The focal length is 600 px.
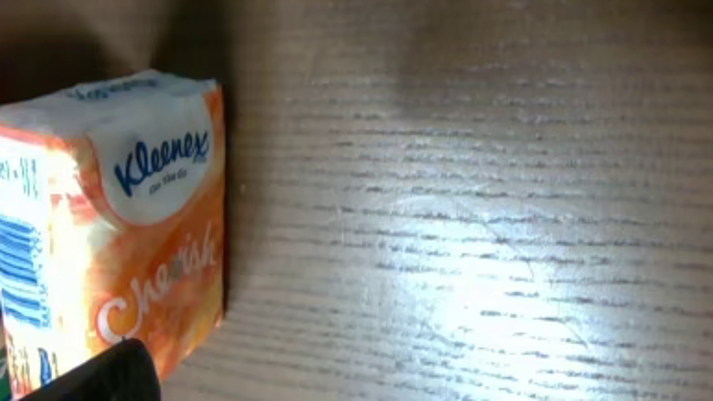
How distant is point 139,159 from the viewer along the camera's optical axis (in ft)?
0.439

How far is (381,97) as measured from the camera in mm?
145

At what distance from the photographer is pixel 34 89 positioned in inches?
7.27

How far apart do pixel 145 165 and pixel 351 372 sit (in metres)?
0.084

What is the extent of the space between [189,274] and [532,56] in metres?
0.100

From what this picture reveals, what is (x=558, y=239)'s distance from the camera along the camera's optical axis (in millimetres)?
140

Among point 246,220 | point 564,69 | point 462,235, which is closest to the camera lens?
point 564,69

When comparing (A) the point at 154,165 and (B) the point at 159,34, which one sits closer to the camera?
(A) the point at 154,165

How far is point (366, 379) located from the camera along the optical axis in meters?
0.177

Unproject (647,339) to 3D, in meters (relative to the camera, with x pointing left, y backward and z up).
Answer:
(-0.071, -0.141, -0.034)

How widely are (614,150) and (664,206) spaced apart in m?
0.017

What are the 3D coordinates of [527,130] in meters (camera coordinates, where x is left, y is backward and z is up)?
(-0.040, -0.134, 0.016)

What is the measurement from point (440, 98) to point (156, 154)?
65 millimetres

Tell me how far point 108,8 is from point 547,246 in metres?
0.130

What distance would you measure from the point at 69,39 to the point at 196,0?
4.3 cm

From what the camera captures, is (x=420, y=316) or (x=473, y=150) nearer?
(x=473, y=150)

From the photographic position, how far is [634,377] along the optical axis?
5.73 inches

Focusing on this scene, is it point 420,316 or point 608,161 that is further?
point 420,316

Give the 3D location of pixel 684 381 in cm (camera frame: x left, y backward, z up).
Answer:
(-8.1, -14.1, -4.5)

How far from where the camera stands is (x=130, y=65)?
0.169m

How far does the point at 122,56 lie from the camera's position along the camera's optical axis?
0.169 m

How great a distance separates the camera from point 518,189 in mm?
140

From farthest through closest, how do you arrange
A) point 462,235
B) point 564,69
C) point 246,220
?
1. point 246,220
2. point 462,235
3. point 564,69
